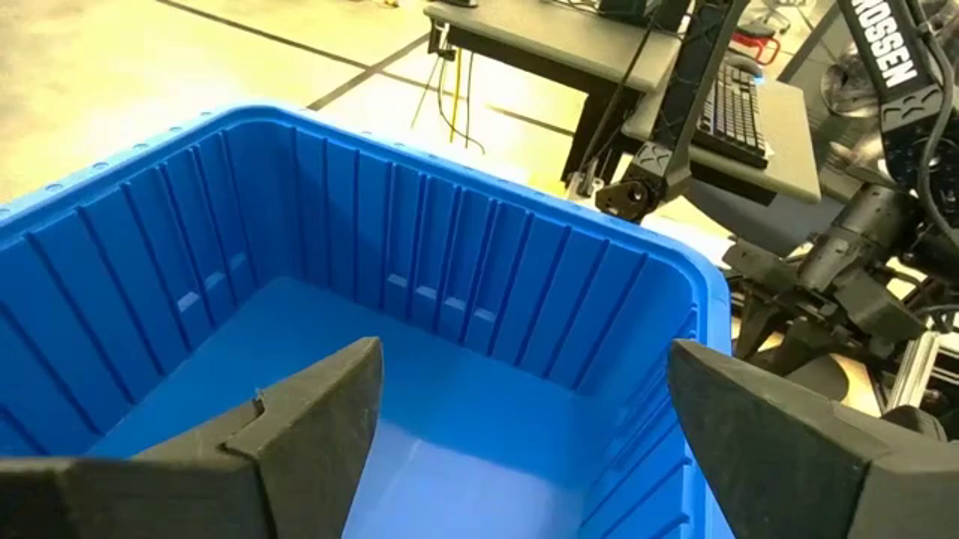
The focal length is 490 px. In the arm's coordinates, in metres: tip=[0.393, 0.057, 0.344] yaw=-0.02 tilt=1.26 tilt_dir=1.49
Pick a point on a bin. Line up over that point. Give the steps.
Bin: pixel (267, 238)
Spot straight below the gripper: below the image
Offset right in the image ≈ -0.189 m
Offset up in the image ≈ 0.333 m
Image right, in the arm's axes = (cos(yaw), sin(yaw)) = (cos(-0.02), sin(-0.02)) = (1.000, -0.020)
Image up, in the arm's axes = (-sin(yaw), cos(yaw)) = (0.020, 1.000)
Move = offset right · image right + offset up · image up = -0.189 · (1.000, -0.020) + 0.333 · (0.020, 1.000) = (-0.182, 0.337) m
Target = tip + move = (0.393, 0.057) + (-0.182, 0.337) = (0.211, 0.394) m
Length of the move = √((-0.182)² + 0.337²) = 0.383 m
Lined up before moving (within 0.02 m)? 0.383 ≥ 0.02, so no
